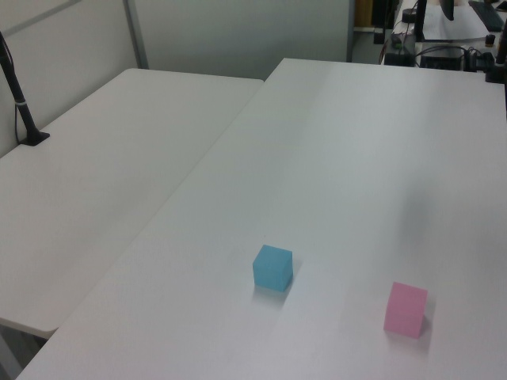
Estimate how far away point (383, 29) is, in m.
0.98
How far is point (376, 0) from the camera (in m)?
0.94
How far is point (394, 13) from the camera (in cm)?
104.6
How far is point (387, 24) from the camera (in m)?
1.07
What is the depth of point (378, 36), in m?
0.99
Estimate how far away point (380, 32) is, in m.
0.98
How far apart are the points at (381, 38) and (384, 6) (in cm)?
7.0
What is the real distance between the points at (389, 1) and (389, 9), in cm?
1.6
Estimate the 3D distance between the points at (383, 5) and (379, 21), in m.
0.03
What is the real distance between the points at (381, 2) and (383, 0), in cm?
0.5
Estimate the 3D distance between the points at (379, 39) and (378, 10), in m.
0.07
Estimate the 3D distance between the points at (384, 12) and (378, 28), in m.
0.04
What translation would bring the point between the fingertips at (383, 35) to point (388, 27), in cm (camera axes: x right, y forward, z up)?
1.8, 2.9, 2.7
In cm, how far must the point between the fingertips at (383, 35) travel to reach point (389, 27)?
4.3
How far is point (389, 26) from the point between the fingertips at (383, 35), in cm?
4.3
